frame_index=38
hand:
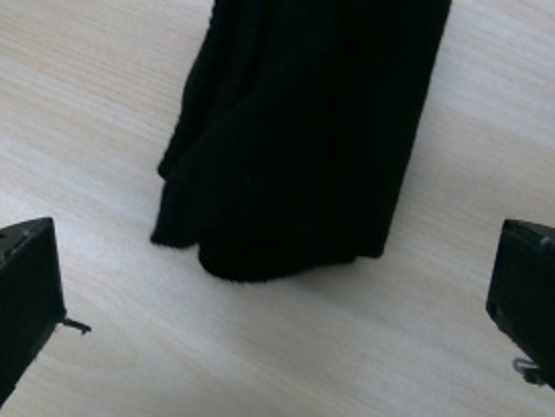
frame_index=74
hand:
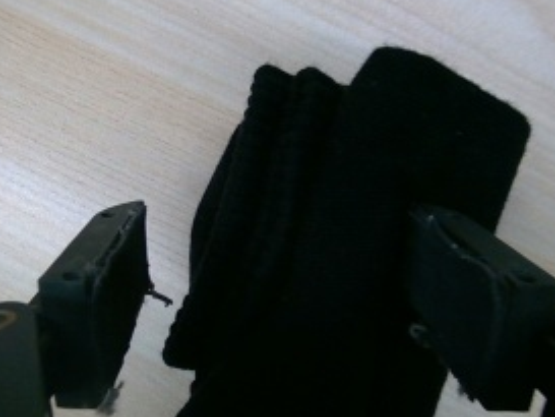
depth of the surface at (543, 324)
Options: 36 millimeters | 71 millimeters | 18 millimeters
71 millimeters
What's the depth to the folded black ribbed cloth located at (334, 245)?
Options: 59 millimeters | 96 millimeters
96 millimeters
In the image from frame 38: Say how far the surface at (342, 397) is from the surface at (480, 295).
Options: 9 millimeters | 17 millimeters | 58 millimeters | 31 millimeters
58 millimeters
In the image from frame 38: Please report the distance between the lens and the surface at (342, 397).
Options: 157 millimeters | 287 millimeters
157 millimeters
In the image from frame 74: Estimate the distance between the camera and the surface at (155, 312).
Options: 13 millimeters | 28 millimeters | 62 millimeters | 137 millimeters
137 millimeters
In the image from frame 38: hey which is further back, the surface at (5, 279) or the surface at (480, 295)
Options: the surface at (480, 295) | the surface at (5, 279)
the surface at (480, 295)
